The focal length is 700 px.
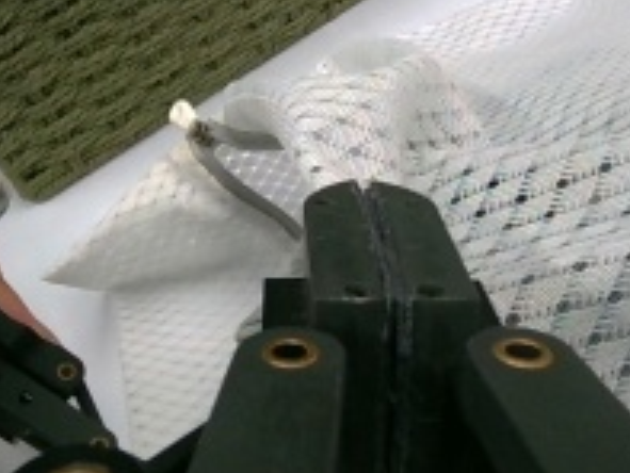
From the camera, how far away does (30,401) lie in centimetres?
18.4

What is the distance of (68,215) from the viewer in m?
0.33

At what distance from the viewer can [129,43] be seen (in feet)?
1.03

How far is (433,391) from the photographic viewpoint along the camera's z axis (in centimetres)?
8.1

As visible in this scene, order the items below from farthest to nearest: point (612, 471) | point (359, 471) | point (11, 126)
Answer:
point (11, 126)
point (359, 471)
point (612, 471)

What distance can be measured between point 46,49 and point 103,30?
26 millimetres

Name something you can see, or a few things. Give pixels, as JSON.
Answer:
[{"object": "grey drawstring", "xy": [241, 186]}]

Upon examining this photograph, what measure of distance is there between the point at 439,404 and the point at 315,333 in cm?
1.7

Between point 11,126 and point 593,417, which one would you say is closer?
point 593,417

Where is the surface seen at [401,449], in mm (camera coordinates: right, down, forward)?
(10, 24, 81)

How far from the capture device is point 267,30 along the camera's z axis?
0.35 m

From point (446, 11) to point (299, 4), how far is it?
2.98 inches

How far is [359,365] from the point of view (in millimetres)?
81

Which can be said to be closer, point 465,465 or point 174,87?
point 465,465

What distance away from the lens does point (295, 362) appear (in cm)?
7.2

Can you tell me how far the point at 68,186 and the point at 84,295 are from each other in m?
0.07

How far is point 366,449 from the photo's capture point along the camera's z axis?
0.08 metres

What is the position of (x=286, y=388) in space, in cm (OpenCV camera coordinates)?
(-0.3, 1.4, 6.7)
